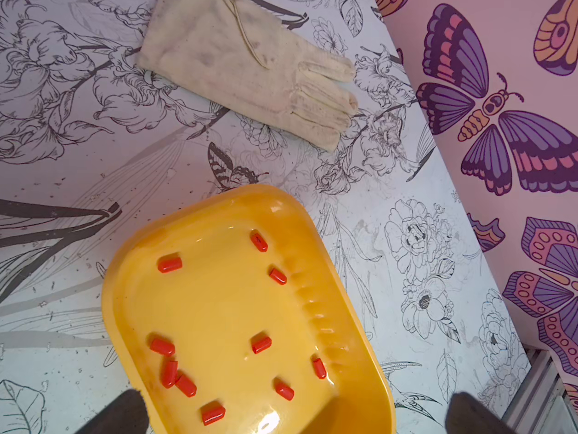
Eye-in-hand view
* **the glove at [216, 45] offset from gripper (L/R) (cm; use signs: + is right):** -9
* **estimated depth of the glove at [216, 45] (cm):** 33
* **hand-cam up/down offset from the tool axis to the glove at [216, 45] (cm; count down as positive):** -11
